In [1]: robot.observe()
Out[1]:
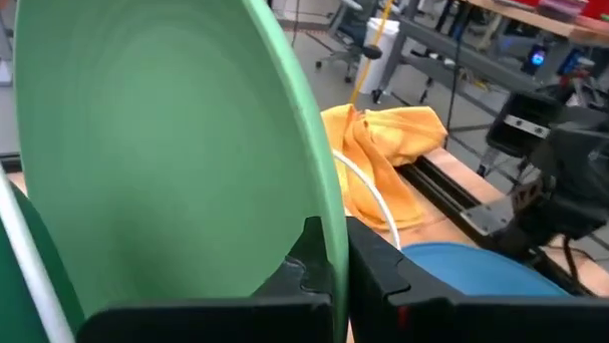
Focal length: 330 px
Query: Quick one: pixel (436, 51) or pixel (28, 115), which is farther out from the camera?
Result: Pixel (436, 51) sits farther back.
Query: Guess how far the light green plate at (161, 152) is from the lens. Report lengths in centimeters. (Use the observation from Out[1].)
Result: 15.8 cm.
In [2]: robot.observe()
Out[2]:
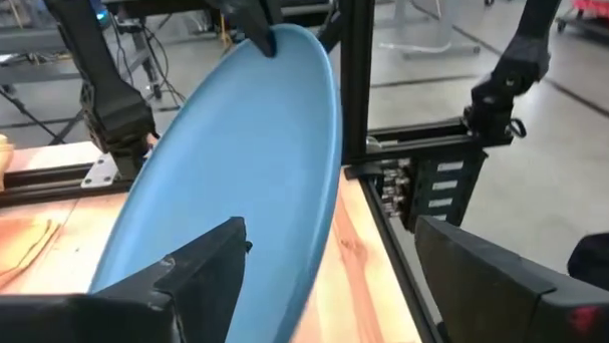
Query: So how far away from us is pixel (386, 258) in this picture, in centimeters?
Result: About 41.4 cm from the camera.
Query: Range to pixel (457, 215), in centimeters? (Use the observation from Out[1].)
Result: 53.9 cm or so.
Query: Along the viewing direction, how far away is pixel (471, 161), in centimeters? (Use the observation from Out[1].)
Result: Roughly 240.9 cm.
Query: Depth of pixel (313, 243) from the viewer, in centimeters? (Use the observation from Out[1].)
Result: It's 8.1 cm away.
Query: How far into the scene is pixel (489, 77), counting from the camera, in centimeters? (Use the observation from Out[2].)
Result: Pixel (489, 77) sits about 49.3 cm away.
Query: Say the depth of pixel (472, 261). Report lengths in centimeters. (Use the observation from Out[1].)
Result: 45.4 cm, roughly.
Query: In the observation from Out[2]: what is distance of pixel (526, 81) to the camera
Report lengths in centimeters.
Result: 46.6 cm, roughly.
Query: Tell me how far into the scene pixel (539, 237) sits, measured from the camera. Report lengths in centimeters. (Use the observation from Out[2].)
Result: 123.1 cm, roughly.
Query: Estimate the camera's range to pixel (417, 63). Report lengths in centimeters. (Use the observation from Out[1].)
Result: It's roughly 263.3 cm from the lens.
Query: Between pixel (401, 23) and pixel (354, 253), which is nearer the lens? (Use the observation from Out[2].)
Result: Should be pixel (354, 253).
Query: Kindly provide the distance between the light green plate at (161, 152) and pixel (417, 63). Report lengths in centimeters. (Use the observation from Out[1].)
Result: Looks like 279.8 cm.
